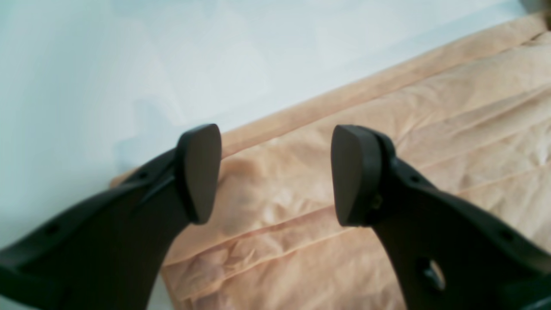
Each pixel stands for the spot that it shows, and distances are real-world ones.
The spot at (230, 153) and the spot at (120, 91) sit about 0.118 m from each other.
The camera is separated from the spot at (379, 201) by 0.083 m.
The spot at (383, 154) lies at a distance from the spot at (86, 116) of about 0.248 m.
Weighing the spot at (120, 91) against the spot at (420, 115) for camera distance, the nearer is the spot at (420, 115).
